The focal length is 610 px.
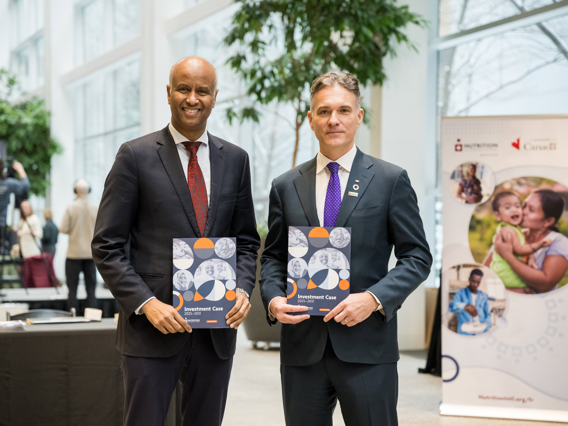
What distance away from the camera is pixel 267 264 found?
1966 mm

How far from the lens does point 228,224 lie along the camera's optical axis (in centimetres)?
193

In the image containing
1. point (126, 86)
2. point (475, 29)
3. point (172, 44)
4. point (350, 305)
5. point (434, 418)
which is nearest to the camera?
point (350, 305)

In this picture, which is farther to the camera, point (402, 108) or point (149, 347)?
point (402, 108)

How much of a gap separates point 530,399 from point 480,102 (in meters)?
3.07

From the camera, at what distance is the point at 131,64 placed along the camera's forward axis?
11.5 meters

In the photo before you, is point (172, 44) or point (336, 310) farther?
point (172, 44)

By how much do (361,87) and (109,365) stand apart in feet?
12.8

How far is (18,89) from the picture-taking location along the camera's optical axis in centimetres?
1429

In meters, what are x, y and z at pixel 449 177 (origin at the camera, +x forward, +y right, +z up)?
(4.33, 1.17, 0.25)

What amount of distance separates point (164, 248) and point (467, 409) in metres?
3.07

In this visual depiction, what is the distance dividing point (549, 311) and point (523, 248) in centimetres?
45

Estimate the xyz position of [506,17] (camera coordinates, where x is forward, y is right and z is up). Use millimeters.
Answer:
(5649, 2055, 1803)

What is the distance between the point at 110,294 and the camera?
7830 mm

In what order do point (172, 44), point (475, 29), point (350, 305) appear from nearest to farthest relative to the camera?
1. point (350, 305)
2. point (475, 29)
3. point (172, 44)

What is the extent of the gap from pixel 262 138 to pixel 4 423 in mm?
6058

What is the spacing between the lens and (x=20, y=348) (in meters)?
2.94

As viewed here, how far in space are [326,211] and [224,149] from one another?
15.7 inches

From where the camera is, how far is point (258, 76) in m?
5.75

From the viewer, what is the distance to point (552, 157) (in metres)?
4.10

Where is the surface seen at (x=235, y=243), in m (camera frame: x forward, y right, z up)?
(1.82, -0.15, -0.09)

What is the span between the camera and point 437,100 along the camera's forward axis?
6461 mm

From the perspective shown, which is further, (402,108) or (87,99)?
(87,99)
